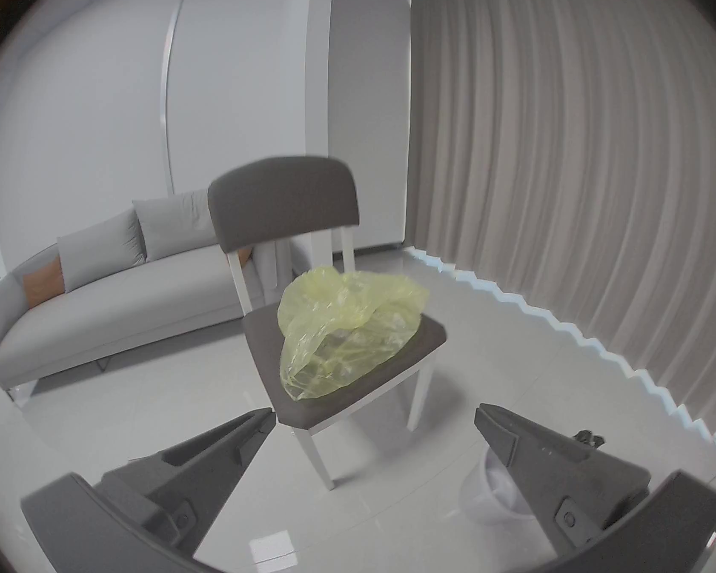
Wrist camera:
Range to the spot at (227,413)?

698 millimeters.

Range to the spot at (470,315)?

1245 millimeters.

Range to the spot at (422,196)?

1966 millimeters.

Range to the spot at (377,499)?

451 millimeters.

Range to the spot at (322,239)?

1173 millimeters.

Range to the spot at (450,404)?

725 millimeters.

